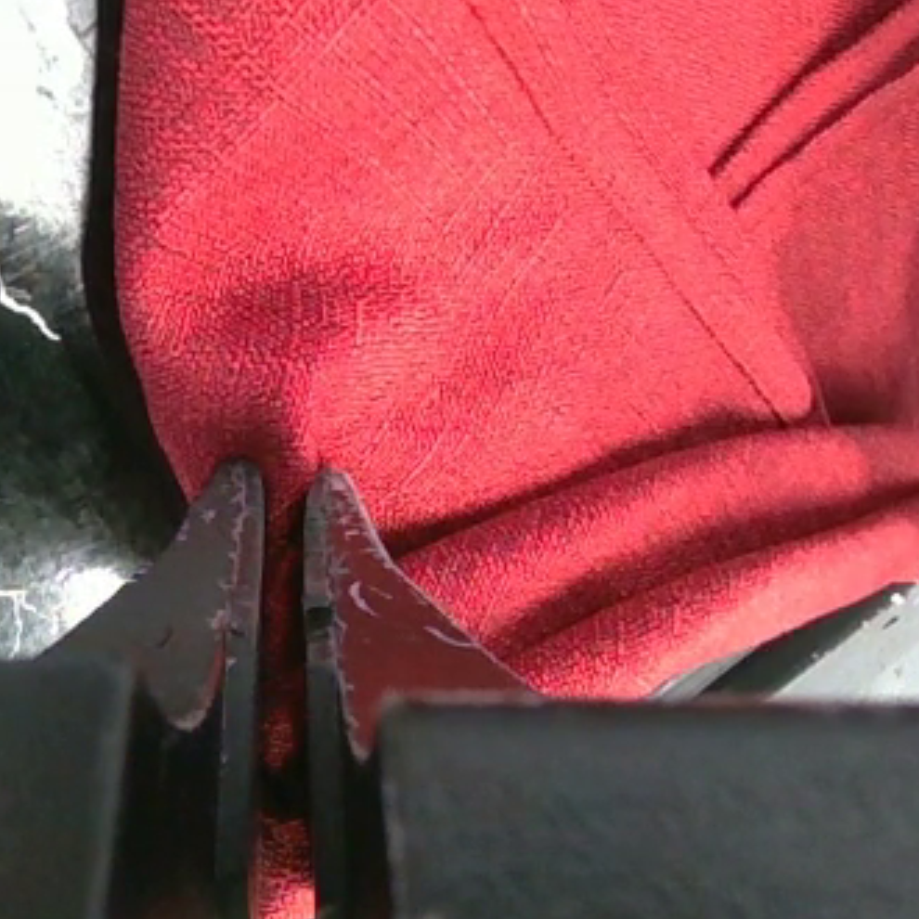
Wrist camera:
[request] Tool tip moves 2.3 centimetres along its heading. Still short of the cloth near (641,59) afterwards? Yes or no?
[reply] yes
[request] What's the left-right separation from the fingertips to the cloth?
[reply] 5.1 centimetres right
